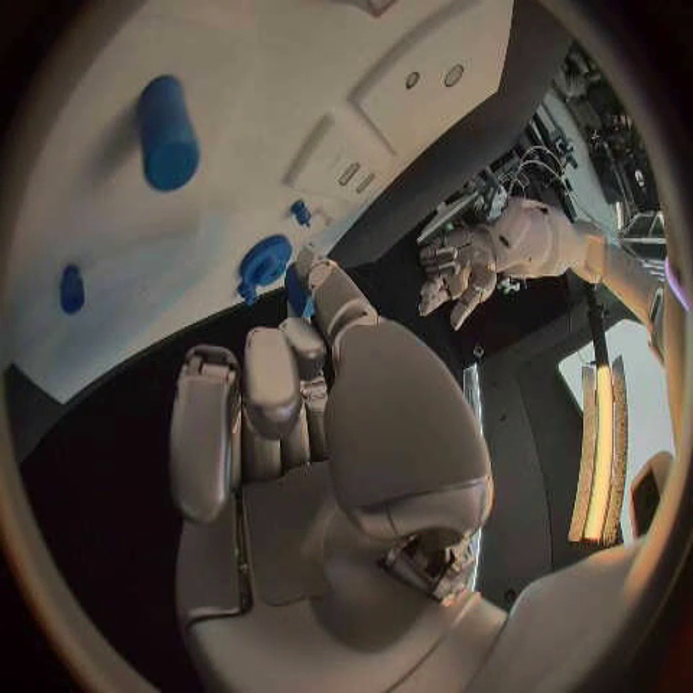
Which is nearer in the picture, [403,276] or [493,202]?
[493,202]

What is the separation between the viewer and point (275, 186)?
0.12m

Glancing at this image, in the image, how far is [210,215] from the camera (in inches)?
3.86

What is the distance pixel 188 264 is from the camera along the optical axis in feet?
0.39

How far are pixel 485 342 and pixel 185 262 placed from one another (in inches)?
127.07

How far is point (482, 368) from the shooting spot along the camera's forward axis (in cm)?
236.8

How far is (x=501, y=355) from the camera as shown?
7.147 ft

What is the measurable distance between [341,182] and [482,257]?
0.24 m

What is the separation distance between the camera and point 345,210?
8.87 inches

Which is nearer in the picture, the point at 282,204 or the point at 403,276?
the point at 282,204

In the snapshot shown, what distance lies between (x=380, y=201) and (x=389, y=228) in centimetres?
18.0

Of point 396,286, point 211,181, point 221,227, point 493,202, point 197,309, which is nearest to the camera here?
point 211,181

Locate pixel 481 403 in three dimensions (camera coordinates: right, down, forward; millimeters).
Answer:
(1768, 588, 2028)

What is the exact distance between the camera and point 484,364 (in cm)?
240.0

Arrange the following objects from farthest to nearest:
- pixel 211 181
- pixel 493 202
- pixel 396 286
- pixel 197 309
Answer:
pixel 396 286 > pixel 493 202 > pixel 197 309 > pixel 211 181

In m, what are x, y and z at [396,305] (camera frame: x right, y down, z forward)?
(0.404, -0.244, 1.398)

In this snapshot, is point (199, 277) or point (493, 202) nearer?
point (199, 277)

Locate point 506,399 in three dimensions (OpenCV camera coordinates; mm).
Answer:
(1941, 507, 1758)

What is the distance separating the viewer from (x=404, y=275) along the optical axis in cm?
175.7

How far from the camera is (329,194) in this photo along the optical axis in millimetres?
160

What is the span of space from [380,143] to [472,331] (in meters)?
3.07

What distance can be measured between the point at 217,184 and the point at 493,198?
1.46 meters

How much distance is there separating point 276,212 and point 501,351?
3155 mm
